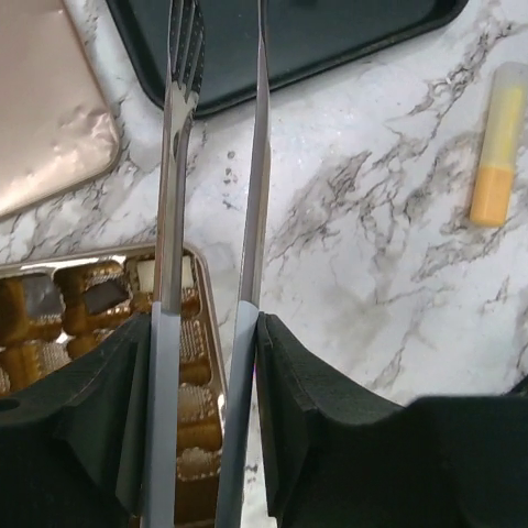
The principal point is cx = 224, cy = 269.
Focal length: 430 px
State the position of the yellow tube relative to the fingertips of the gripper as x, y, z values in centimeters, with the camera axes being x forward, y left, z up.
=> (15.6, -21.3, 15.6)
